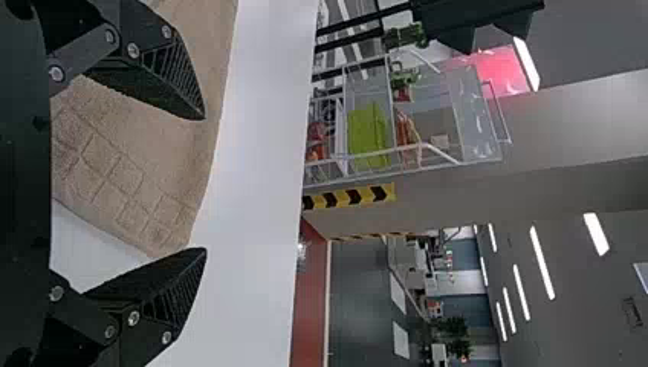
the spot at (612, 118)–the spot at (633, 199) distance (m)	0.68
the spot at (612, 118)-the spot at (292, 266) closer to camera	spot at (292, 266)
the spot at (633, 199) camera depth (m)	2.35
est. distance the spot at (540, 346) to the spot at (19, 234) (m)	8.63
